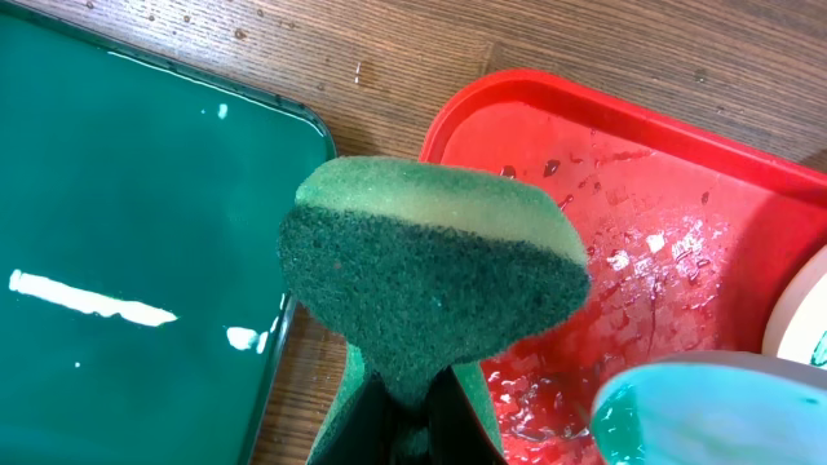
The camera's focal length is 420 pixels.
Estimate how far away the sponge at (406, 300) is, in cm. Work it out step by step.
True span: about 5.0 cm
Edges: (302, 302), (584, 298)
Apparent span = sqrt((584 - 302)^2 + (302 - 298)^2) = 282 px
Distance = focal length * true span / apparent span = 420 * 5.0 / 282 = 7.4 cm
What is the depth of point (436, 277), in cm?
6.9
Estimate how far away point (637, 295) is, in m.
0.253
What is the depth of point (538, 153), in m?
0.222
